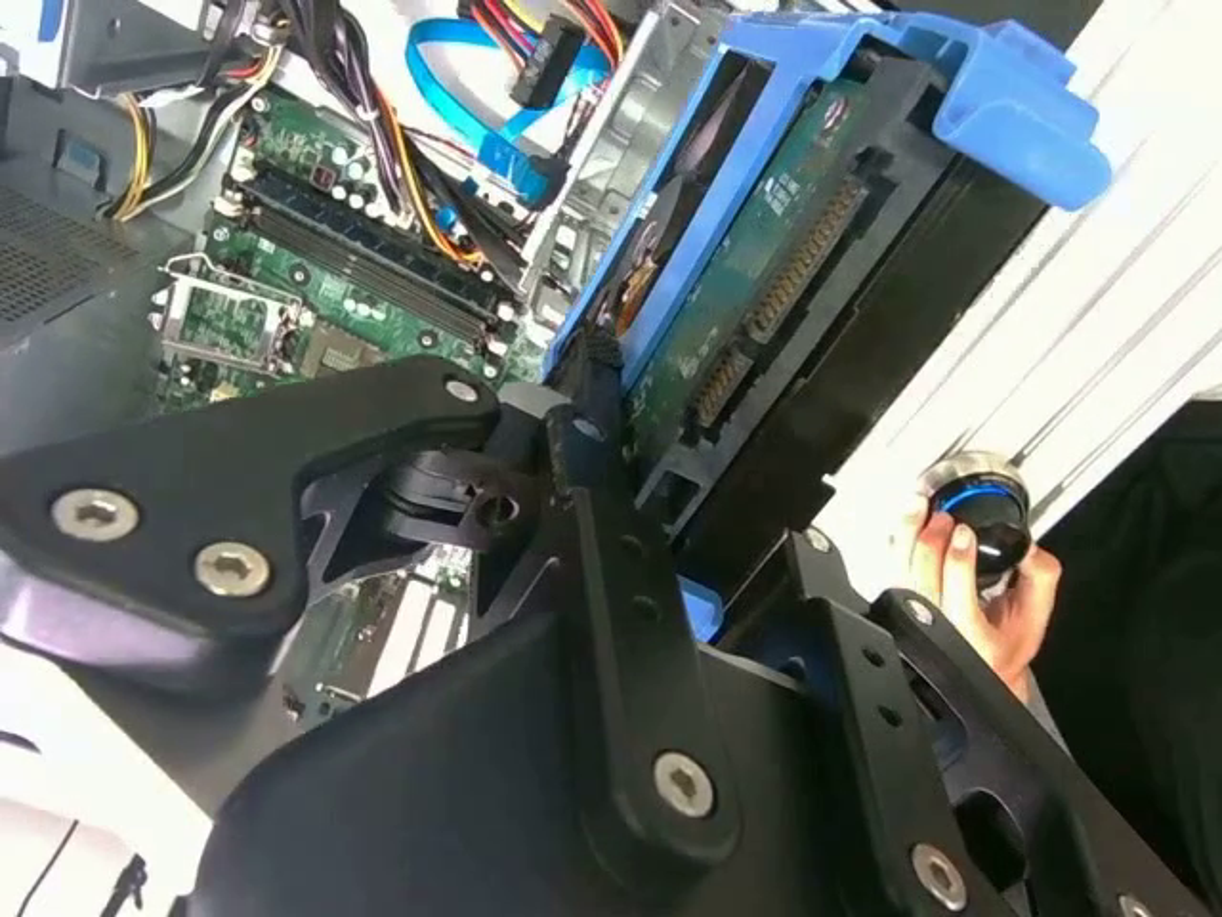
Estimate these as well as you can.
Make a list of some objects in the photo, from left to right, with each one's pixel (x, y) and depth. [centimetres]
green motherboard: [300, 274], 40.6 cm
blue flat cable: [497, 149], 21.3 cm
green motherboard: [804, 199], 10.7 cm

